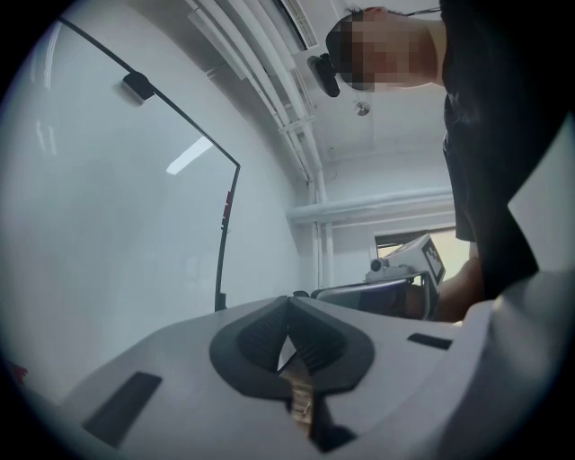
Hey, which is nearer the camera, the surface at (246, 153) or the surface at (307, 244)?

the surface at (246, 153)

What distance separates the surface at (244, 216) from the camera? Round it. Say it as you would aloud.

four feet

Which one is closer up, the surface at (196, 201) or the surface at (274, 138)?

the surface at (196, 201)

Depth estimate for the surface at (299, 135), please. Round it. Say it as you would aloud.

five feet

Estimate the distance between the camera and the surface at (344, 276). Round it. Say it as you would aloud.

six feet

Measure how far the surface at (344, 276) and the surface at (246, 153) are from each other. Round it. Say it as you would aloud.

six feet

